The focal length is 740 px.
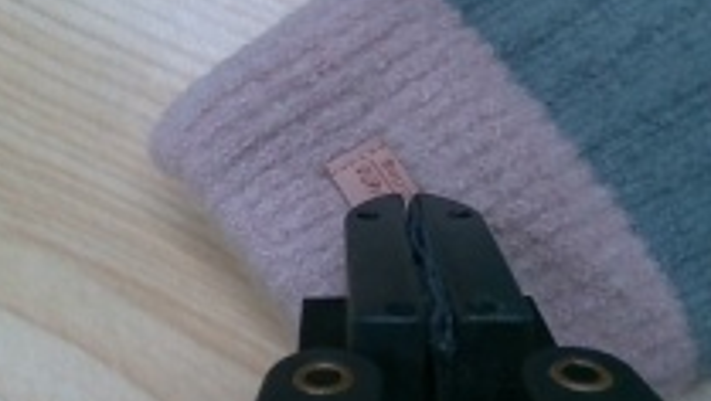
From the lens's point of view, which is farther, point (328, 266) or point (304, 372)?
point (328, 266)

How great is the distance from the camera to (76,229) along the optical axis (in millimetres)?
130

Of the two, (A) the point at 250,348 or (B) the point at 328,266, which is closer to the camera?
(B) the point at 328,266

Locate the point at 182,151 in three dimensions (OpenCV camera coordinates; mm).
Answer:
(-26, -7, 110)

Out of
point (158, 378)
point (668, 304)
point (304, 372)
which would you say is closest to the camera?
point (304, 372)

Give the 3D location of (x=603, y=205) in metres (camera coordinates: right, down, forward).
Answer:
(0.035, 0.001, 0.103)

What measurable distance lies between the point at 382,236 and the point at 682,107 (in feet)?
0.166

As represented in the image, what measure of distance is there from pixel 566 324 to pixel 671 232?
0.063ft

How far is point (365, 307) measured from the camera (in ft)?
0.250

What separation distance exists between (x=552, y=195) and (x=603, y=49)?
2.5 centimetres

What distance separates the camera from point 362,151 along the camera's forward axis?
108mm

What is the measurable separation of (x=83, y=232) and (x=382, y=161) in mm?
58

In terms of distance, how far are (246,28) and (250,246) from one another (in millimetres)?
52

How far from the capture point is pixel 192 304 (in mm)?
125

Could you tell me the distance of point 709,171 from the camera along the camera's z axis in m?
0.104

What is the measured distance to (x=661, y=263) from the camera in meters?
0.100

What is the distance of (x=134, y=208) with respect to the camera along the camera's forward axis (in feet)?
0.430

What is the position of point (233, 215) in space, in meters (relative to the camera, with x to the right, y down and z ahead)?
(-0.018, 0.002, 0.107)

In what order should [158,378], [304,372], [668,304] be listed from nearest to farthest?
[304,372]
[668,304]
[158,378]

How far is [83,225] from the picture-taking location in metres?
0.131

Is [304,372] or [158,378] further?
[158,378]

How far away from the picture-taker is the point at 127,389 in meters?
0.122
